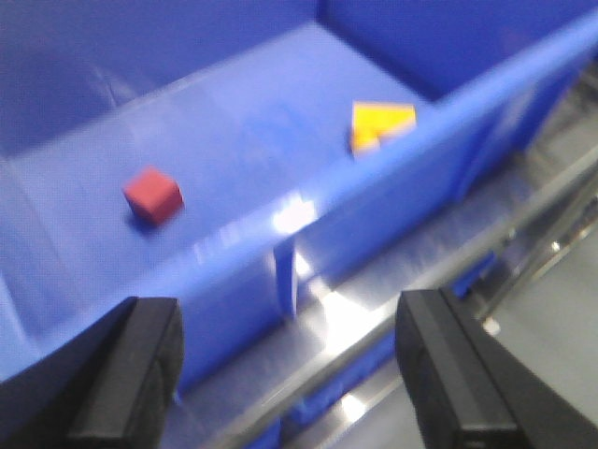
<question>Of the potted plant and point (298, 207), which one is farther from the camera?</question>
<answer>I don't see the potted plant anywhere in the frame.</answer>
